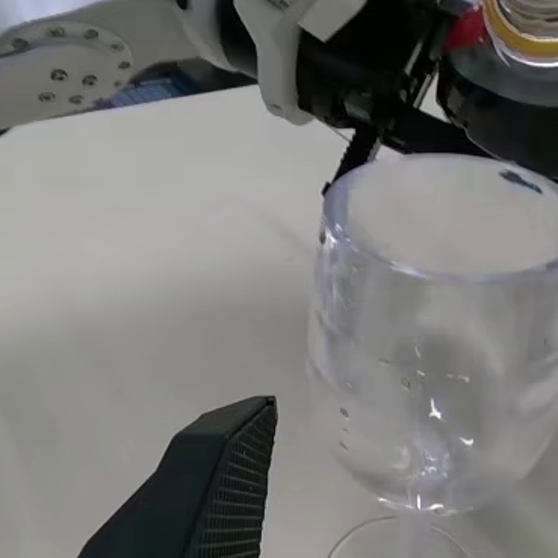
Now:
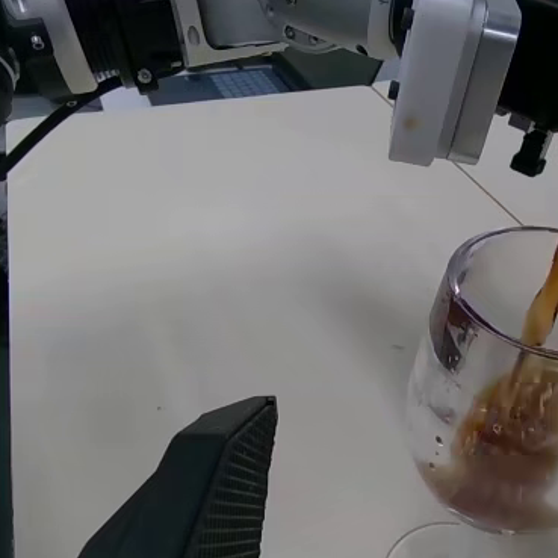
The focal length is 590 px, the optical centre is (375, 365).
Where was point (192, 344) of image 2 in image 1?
[92, 366]
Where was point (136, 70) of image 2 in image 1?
moved
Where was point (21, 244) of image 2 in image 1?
out of view
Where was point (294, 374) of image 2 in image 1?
[207, 383]
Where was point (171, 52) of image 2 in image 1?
moved
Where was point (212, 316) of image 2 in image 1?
[112, 334]
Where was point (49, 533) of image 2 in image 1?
out of view
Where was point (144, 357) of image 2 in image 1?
[37, 387]
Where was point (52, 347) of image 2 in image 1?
out of view
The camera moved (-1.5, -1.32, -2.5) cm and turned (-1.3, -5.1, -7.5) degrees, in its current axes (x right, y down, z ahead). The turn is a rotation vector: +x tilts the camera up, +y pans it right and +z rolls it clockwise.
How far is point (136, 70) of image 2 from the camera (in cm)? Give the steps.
Match in image 1: it moved, so can't triangulate
Depth ≈ 26.1 cm
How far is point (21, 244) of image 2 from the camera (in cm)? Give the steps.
Match in image 1: out of view, so can't triangulate
Depth ≈ 43.9 cm
